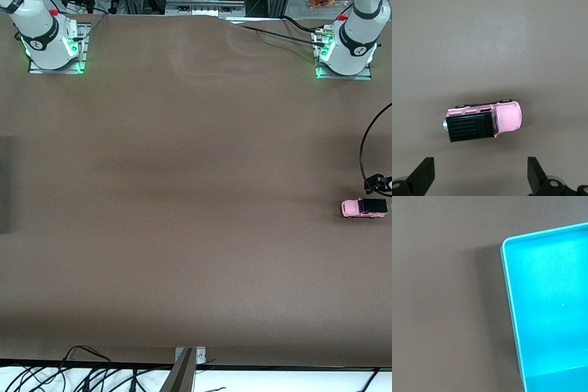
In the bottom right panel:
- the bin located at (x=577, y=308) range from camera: 0.60 m
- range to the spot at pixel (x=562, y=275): 0.58 m
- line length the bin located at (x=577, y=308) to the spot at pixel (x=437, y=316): 0.30 m
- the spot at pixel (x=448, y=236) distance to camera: 0.55 m
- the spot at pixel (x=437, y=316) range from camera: 0.57 m
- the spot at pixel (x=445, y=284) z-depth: 0.56 m
